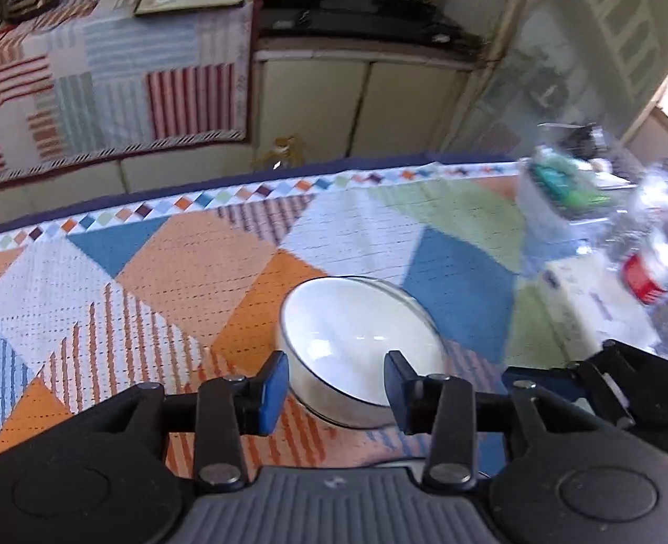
camera to the white box at (589, 307) longer than camera to the spot at pixel (637, 433)? Yes or no? Yes
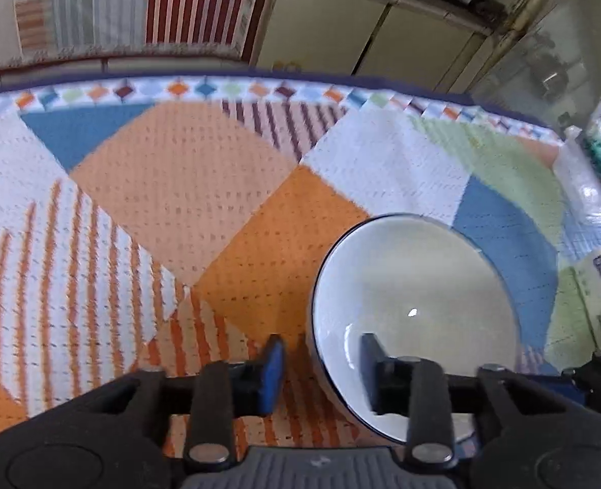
camera to the spot at pixel (352, 95) longer than camera to the spot at pixel (440, 315)? Yes or no? Yes
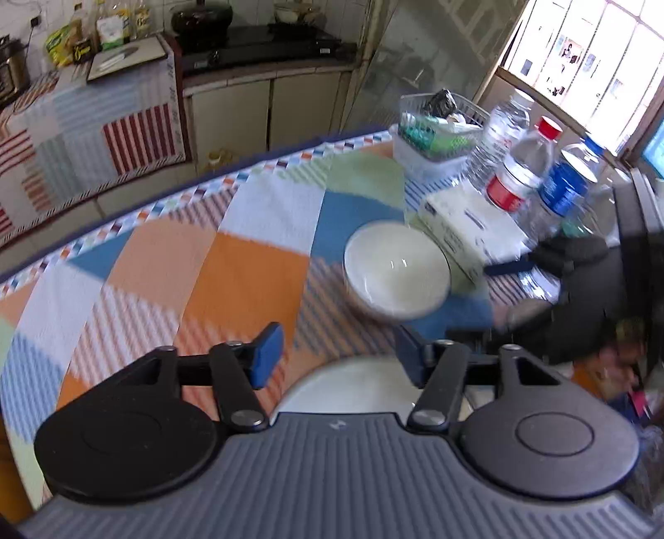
camera to the bottles at (523, 170) longer than camera to the plate at (353, 385)? Yes or no? Yes
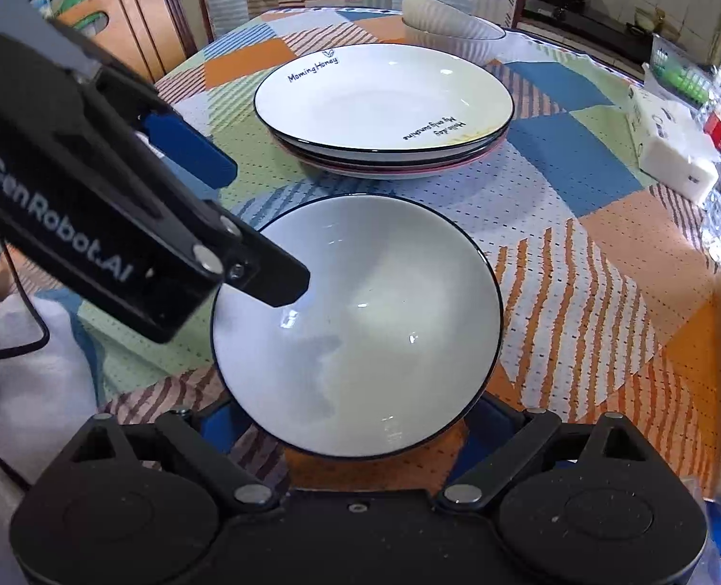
camera to the spot at pixel (477, 63) longer than camera to the spot at pixel (105, 408)? Yes or no? Yes
